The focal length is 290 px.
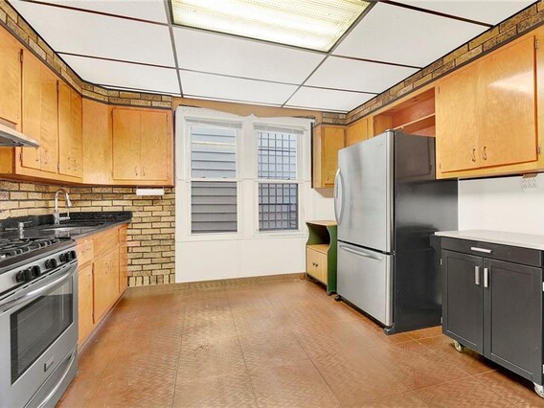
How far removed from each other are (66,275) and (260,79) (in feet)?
8.25

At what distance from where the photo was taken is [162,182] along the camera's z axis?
12.5 feet

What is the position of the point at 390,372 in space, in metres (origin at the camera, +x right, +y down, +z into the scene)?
(0.86, 1.22, 2.09)

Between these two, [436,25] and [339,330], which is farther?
[339,330]

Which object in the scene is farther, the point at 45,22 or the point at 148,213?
the point at 148,213

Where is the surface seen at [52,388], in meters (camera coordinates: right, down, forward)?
(-1.30, 1.09, 1.77)

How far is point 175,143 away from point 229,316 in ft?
7.75

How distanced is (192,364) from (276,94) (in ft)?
9.98

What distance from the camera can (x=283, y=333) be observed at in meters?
2.72

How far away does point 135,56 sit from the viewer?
2.72 m

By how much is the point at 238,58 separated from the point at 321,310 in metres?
2.75

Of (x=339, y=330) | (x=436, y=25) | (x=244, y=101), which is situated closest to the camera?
(x=436, y=25)

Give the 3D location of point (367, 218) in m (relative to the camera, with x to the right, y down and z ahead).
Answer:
(0.98, 0.15, 2.97)

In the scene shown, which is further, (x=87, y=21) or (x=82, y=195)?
(x=82, y=195)

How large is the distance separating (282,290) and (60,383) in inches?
101

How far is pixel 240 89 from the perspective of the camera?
3511 millimetres

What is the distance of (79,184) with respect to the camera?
348 centimetres

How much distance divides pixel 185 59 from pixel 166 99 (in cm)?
126

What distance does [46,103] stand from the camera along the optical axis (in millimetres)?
2608

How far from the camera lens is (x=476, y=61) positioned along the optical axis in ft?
7.75

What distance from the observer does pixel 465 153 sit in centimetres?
245

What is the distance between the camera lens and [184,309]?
3.36 meters

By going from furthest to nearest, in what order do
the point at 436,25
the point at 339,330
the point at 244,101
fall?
1. the point at 244,101
2. the point at 339,330
3. the point at 436,25
